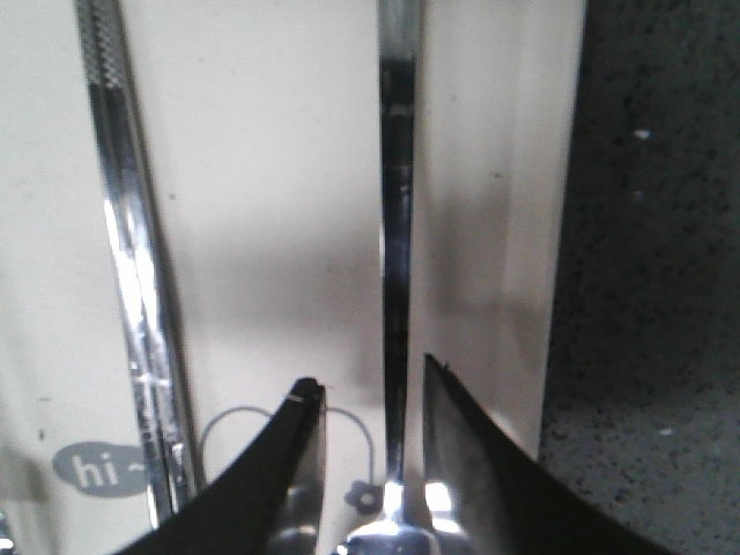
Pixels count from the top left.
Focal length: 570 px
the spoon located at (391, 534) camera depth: 6.2 inches.
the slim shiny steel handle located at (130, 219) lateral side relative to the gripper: Left.
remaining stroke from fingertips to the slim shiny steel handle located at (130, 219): 1.3 inches.
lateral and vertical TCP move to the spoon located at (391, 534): 0.1 inches to the right, 2.1 inches down.
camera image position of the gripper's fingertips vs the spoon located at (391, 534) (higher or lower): Higher.
